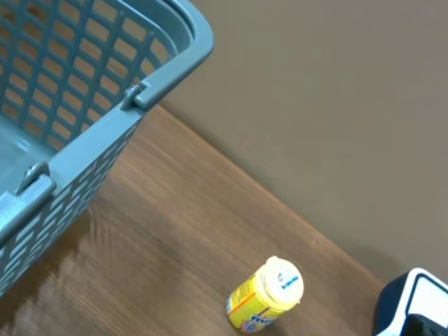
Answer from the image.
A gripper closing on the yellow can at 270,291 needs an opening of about 0.050 m.
